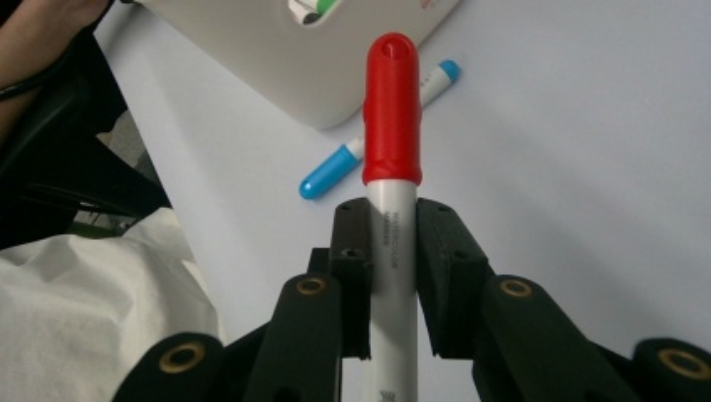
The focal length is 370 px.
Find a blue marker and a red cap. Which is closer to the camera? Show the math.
Blue marker: at (336, 171), depth ≈ 25.1 cm
Red cap: at (391, 108), depth ≈ 10.4 cm
Comparison: 10.4 < 25.1
Closer to the camera: red cap
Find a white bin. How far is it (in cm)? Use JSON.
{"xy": [277, 57], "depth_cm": 19.5}
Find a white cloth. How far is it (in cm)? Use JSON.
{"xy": [93, 302], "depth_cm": 36.2}
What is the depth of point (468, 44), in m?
0.248
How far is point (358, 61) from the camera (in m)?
0.230
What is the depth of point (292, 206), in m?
0.276
